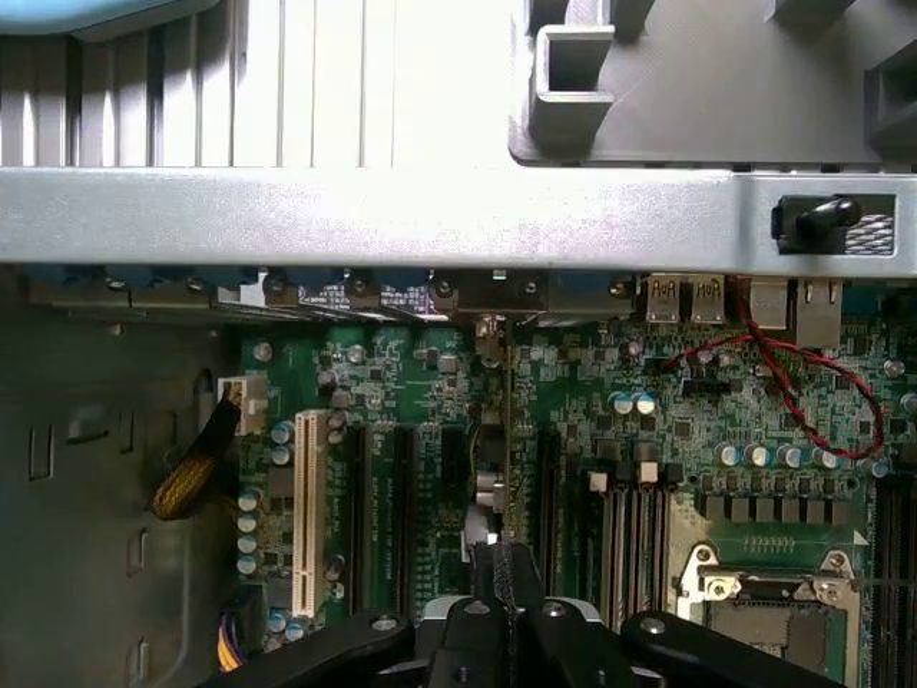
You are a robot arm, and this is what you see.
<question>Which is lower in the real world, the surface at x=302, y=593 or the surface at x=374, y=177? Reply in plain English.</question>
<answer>The surface at x=302, y=593 is lower.</answer>
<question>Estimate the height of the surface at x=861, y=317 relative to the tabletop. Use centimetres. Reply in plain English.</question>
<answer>Its height is 1.5 cm.</answer>
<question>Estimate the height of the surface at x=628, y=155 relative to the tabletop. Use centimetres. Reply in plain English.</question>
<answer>Its height is 0.0 cm.</answer>
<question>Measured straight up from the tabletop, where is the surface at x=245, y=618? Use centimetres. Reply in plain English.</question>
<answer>Its height is 2.2 cm.</answer>
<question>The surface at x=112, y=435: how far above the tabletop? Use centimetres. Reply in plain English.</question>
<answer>Its height is 8.3 cm.</answer>
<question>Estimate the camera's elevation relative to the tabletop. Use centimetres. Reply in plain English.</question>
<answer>The camera is at 25.7 cm.</answer>
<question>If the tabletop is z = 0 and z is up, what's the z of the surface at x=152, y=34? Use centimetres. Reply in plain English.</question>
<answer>Its height is 0.0 cm.</answer>
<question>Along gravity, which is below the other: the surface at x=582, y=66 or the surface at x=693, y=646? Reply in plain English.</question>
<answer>The surface at x=582, y=66 is lower.</answer>
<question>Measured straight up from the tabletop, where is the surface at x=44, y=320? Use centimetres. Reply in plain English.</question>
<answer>It's 11.5 cm up.</answer>
